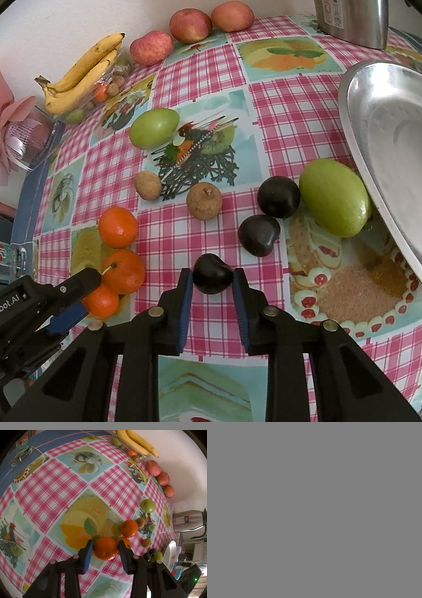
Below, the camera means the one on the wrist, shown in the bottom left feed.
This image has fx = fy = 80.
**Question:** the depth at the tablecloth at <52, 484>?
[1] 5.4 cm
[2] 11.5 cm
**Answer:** [2] 11.5 cm

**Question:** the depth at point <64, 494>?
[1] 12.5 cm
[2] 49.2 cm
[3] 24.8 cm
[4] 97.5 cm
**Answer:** [1] 12.5 cm

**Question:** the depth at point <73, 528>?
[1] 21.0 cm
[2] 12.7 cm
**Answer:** [2] 12.7 cm

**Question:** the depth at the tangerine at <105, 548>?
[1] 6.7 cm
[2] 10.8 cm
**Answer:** [2] 10.8 cm

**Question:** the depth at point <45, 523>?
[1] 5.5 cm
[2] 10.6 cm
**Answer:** [2] 10.6 cm

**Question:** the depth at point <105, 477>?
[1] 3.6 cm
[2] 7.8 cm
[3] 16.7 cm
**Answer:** [3] 16.7 cm

